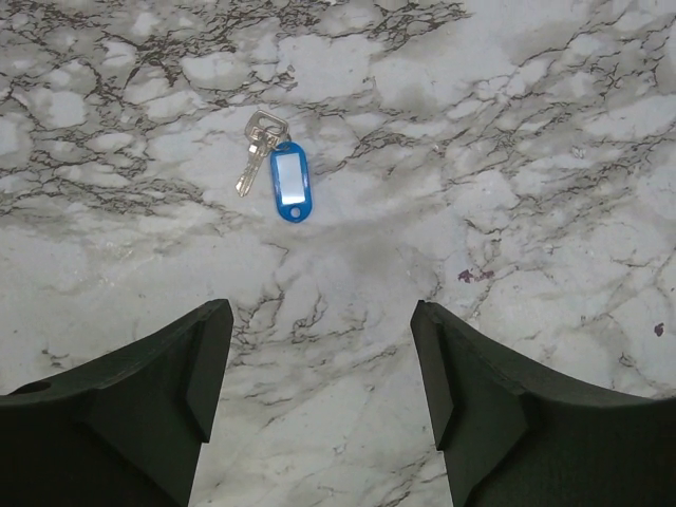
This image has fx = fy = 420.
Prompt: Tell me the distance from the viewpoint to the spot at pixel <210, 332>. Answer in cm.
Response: 12.4 cm

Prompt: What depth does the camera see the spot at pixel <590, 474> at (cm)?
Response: 5.2 cm

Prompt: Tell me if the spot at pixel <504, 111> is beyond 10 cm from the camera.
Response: Yep

